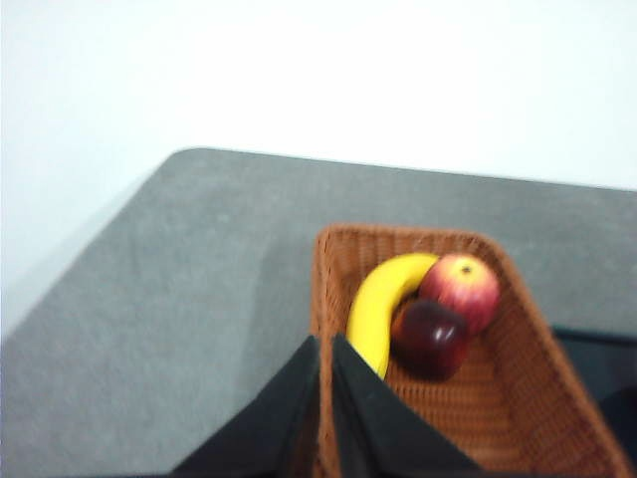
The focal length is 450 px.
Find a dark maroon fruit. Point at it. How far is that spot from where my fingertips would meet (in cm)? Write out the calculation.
Where the fingertips would meet: at (329, 348), depth ≈ 12.3 cm
Dark maroon fruit: at (430, 340), depth ≈ 35.4 cm
Ahead = object depth - fingertip depth = 35.4 - 12.3 = 23.1 cm
Right of the fingertips ≈ 8.1 cm
Down from the fingertips ≈ 4.9 cm
Straight-line distance = √(ahead² + right² + down²) = √(23.1² + 8.1² + 4.9²) = 25.0 cm
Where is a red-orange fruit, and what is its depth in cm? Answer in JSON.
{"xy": [460, 289], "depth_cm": 39.0}
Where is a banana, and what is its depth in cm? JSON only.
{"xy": [383, 304], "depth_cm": 40.0}
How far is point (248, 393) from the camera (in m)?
0.372
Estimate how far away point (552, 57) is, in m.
0.641
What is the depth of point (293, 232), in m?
0.572
